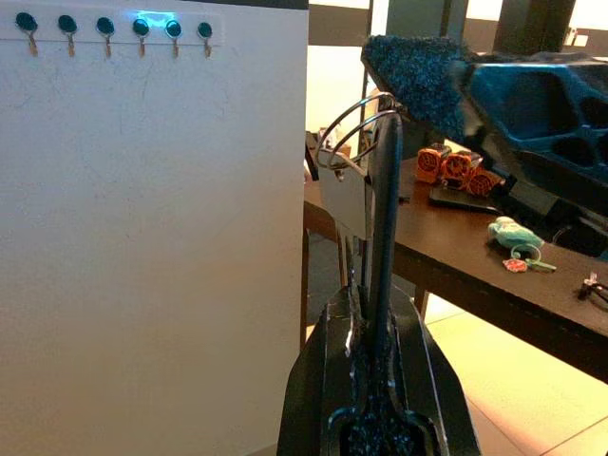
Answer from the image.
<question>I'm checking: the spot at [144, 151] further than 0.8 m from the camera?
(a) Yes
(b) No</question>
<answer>b</answer>
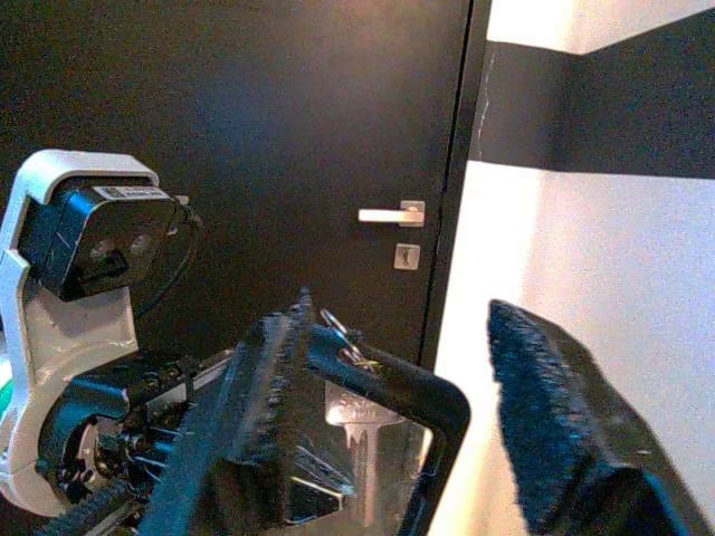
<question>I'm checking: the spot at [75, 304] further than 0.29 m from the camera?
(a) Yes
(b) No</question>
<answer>b</answer>
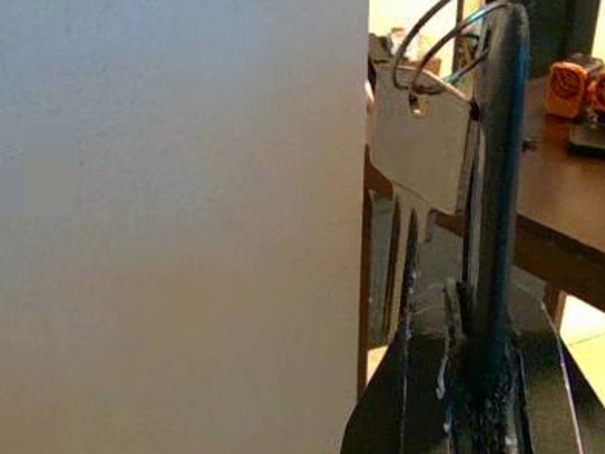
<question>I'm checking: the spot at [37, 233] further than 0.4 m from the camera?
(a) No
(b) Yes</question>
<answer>b</answer>
